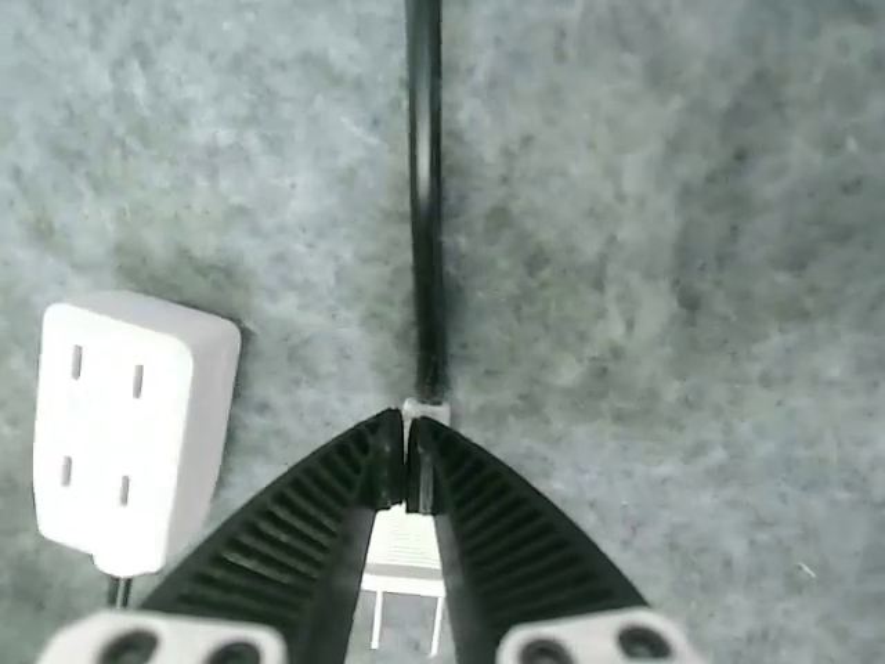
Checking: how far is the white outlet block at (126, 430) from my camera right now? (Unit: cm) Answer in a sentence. From the viewpoint of this photo, the white outlet block at (126, 430) is 11.1 cm away.
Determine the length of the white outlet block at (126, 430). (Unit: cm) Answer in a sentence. At its longest, the white outlet block at (126, 430) measures roughly 5.8 cm.
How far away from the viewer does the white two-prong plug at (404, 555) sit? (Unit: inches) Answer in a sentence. Looking through the camera, the white two-prong plug at (404, 555) is about 5.0 in away.
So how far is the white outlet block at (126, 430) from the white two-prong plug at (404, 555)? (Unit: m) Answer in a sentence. The segment joining the white outlet block at (126, 430) and the white two-prong plug at (404, 555) has a length of 0.057 m.
